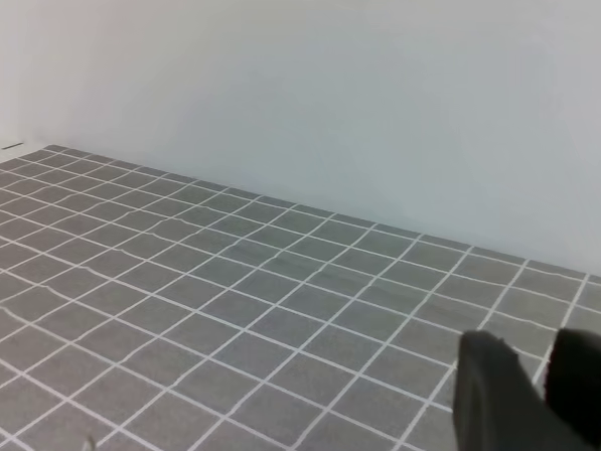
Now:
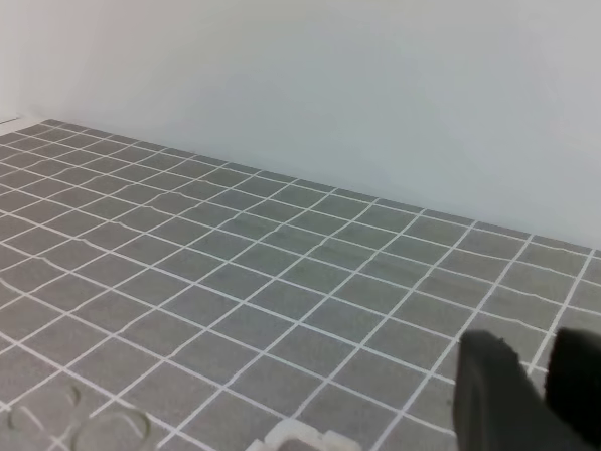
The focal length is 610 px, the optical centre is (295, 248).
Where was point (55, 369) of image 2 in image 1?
[60, 400]
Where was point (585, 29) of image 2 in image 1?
[575, 61]
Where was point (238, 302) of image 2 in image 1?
[238, 330]
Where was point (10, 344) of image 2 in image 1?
[15, 375]
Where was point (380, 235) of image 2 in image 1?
[378, 260]
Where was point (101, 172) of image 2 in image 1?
[103, 199]
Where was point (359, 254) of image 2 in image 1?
[358, 280]
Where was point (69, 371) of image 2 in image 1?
[73, 402]
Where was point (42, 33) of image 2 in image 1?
[45, 61]
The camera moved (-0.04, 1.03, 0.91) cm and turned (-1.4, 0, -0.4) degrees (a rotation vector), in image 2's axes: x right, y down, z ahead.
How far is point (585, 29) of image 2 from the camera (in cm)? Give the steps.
Same point in image 1: (575, 61)
Lens distortion: small
Corrected for the turn = (575, 61) rotated by (1.4, 0, 0.4) degrees = (579, 47)
Parallax in y = 47 − 29 = 18 px
Pixels from centre = 47 − 248 = -201 px
Depth = (focal length × move down − pixels from centre × move ahead) ÷ parallax = (610 × 1.03 − (-201) × 0.91) ÷ 18 = (628.3 − (-182.91)) ÷ 18 = 811.21 ÷ 18 = 45.1 cm
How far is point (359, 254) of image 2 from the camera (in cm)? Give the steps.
Same point in image 1: (358, 280)
Lens distortion: small
Corrected for the turn = (358, 280) rotated by (1.4, 0, 0.4) degrees = (358, 266)
Parallax in y = 266 − 254 = 12 px
Pixels from centre = 266 − 248 = 18 px
Depth = (focal length × move down − pixels from centre × move ahead) ÷ parallax = (610 × 1.03 − 18 × 0.91) ÷ 12 = (628.3 − 16.38) ÷ 12 = 611.92 ÷ 12 = 51.0 cm
